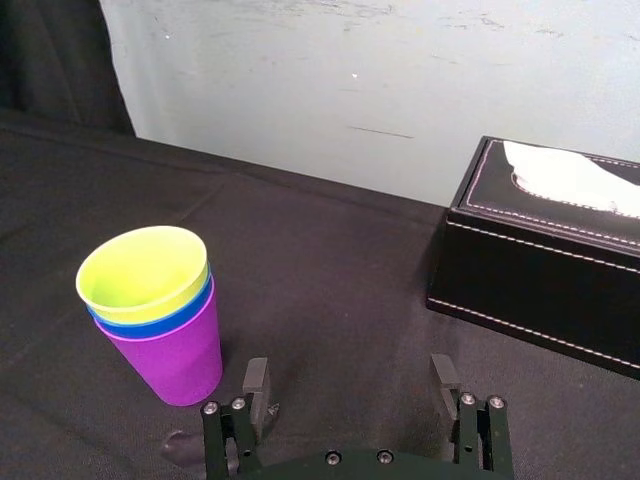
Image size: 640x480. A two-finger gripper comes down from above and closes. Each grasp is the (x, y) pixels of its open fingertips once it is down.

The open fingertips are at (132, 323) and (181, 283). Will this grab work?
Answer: No

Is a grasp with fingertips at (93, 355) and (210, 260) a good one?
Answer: Yes

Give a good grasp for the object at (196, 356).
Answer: [[75, 333], [229, 273]]

